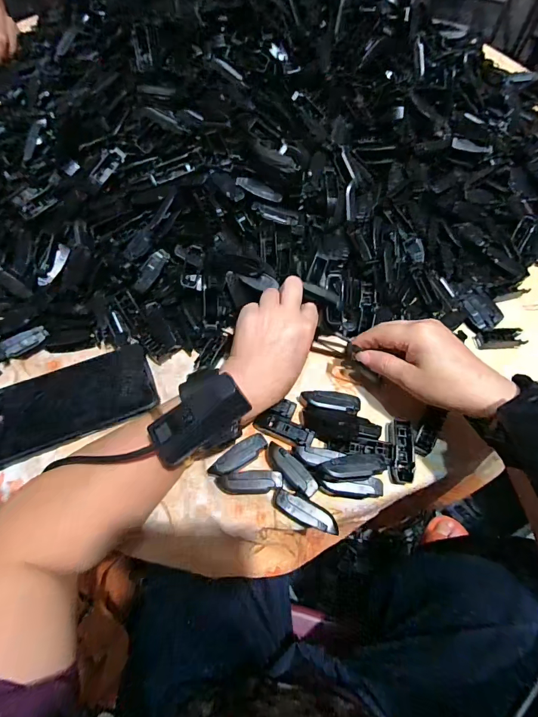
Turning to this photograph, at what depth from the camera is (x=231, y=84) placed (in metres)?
0.401

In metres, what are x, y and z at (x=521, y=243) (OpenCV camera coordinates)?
(0.301, -0.138, 0.445)

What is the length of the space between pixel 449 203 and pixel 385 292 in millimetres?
154

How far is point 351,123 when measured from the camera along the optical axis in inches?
16.94

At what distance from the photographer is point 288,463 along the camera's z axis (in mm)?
321

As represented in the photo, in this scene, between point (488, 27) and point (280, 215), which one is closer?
point (280, 215)

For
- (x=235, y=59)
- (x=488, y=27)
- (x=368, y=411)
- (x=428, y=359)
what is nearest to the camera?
(x=428, y=359)

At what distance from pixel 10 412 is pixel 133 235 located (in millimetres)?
206

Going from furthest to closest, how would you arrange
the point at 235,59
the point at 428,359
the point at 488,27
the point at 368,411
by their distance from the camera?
1. the point at 488,27
2. the point at 235,59
3. the point at 368,411
4. the point at 428,359

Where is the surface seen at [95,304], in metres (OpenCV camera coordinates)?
(-0.179, -0.056, 0.385)

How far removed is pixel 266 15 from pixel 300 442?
1.506ft

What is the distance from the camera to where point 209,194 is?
376 mm

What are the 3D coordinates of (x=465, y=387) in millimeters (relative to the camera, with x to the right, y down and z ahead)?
(150, 22, 285)

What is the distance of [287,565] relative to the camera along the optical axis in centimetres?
34.8

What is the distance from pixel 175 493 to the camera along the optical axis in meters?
0.319

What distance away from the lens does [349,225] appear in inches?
15.62

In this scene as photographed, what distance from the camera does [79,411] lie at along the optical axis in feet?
1.157

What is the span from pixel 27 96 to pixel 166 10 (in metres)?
0.177

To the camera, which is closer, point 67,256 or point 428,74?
point 67,256

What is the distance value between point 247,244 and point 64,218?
19.6 centimetres

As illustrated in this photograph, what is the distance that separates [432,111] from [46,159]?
0.439 m

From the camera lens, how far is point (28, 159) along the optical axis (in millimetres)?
399

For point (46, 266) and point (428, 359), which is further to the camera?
point (46, 266)
